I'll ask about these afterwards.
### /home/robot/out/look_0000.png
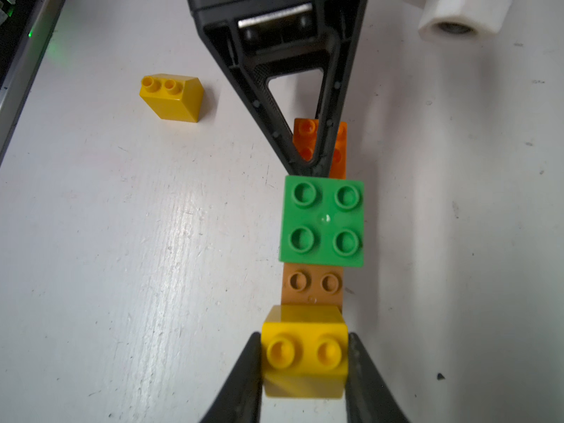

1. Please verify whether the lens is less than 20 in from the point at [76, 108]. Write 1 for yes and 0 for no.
1
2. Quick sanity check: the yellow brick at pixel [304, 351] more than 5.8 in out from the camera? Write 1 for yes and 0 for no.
0
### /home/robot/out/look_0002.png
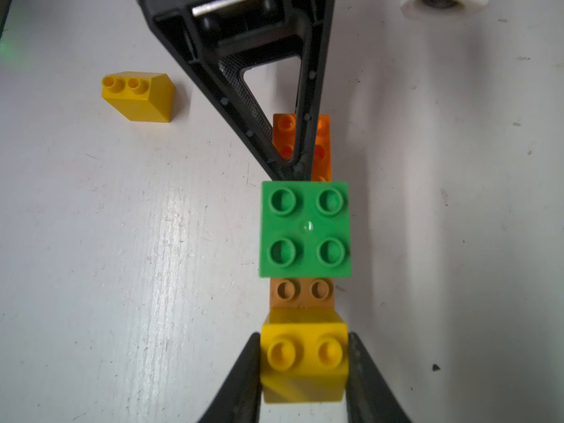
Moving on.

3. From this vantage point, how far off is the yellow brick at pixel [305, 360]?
3.2 in
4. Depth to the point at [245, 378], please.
2.9 in
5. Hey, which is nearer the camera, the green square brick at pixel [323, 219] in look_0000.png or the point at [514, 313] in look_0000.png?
the green square brick at pixel [323, 219] in look_0000.png
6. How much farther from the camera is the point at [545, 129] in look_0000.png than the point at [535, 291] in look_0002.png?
1.1 in
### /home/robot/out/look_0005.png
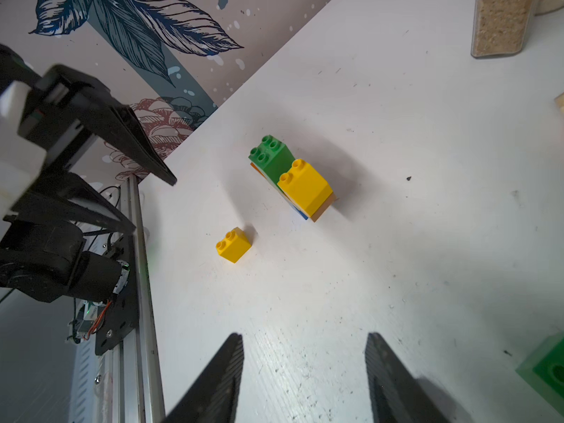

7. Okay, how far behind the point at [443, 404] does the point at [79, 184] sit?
2.4 in
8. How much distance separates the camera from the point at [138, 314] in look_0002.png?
6.8 in
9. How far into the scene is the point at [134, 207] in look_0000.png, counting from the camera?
7.7 in
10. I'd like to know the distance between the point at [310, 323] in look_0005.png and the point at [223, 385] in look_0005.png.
6.2 in
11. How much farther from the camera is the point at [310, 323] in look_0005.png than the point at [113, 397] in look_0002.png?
2.5 in
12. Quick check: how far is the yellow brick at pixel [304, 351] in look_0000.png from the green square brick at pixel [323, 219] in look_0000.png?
1.8 in
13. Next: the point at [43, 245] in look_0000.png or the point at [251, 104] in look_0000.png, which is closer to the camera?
the point at [251, 104] in look_0000.png
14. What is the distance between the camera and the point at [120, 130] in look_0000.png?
8.3 in
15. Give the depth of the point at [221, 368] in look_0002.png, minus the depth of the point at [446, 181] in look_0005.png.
-2.3 in
